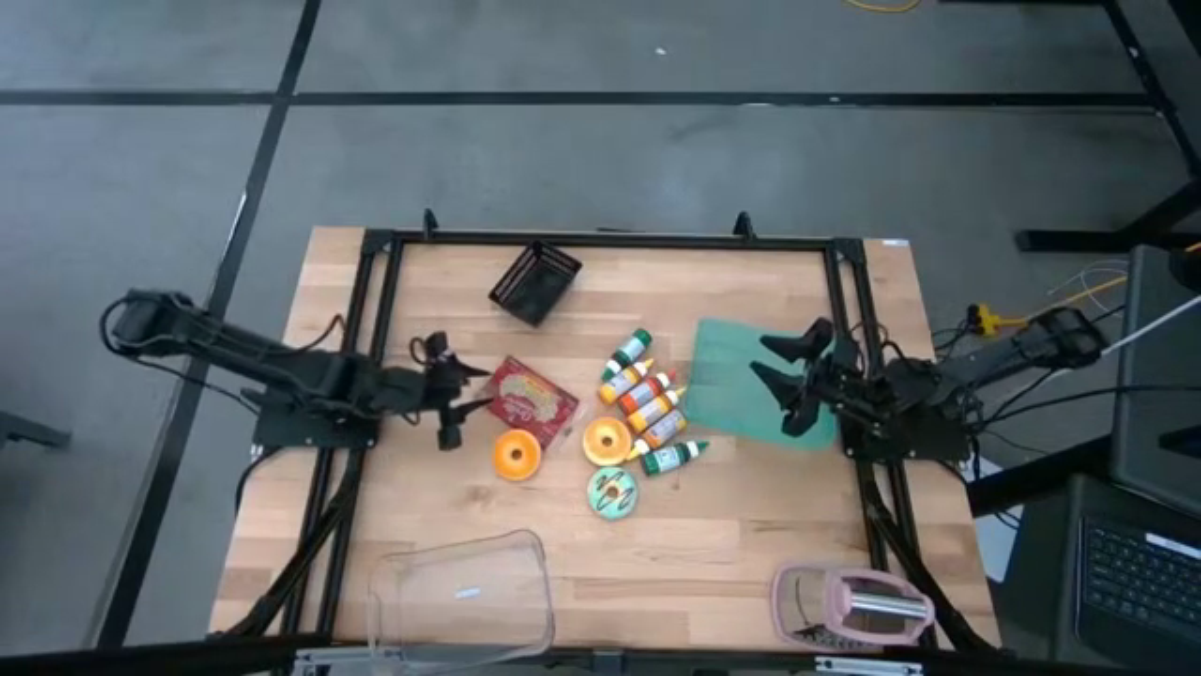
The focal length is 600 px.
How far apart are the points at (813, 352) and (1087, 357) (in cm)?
36.5
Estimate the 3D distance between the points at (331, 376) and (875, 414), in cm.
75.5
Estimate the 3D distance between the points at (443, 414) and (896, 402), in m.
0.65
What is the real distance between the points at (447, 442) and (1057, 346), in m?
0.87
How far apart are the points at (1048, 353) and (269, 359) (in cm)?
105.3
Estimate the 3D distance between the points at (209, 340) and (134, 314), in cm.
11.1
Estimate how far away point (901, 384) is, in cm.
75.5
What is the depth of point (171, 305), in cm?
80.5
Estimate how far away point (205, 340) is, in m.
0.77
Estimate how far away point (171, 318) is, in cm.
80.3
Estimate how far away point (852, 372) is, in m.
0.78
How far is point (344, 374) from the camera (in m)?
0.83
